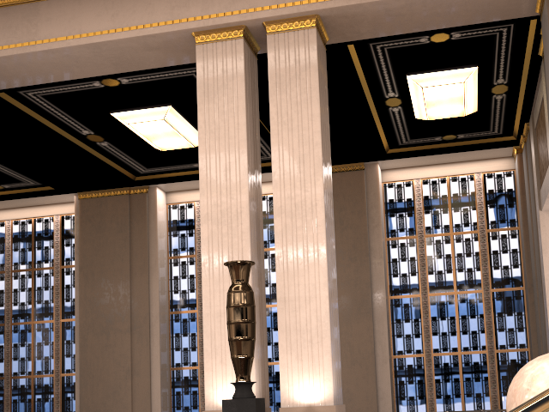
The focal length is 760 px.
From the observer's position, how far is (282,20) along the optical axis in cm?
1077

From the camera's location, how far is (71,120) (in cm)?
1459

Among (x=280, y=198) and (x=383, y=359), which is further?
(x=383, y=359)

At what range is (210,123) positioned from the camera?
35.2ft

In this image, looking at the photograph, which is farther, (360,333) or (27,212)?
(27,212)

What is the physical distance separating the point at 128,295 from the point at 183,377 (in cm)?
230

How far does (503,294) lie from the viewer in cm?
1621

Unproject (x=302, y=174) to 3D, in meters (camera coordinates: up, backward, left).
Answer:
(0.41, -10.22, -0.38)

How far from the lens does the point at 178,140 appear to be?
15.2m

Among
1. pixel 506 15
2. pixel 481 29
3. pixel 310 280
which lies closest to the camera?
pixel 310 280

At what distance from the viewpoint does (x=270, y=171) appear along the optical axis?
57.2 ft

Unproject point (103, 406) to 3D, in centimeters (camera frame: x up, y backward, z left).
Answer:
(-462, -1727, 396)

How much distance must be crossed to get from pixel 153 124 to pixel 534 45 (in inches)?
267

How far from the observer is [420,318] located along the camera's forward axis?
16562 mm

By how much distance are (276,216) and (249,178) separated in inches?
27.6

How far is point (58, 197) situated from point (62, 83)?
6913mm

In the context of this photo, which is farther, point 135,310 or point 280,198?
point 135,310

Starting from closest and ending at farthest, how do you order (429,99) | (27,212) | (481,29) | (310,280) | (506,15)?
(310,280), (506,15), (481,29), (429,99), (27,212)

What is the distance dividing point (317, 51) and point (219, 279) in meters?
3.37

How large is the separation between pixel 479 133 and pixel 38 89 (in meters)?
8.62

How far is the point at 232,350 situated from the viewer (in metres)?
8.49

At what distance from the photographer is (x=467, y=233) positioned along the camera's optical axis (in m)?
16.7

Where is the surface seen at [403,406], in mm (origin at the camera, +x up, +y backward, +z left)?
(-4406, -16187, -2847)
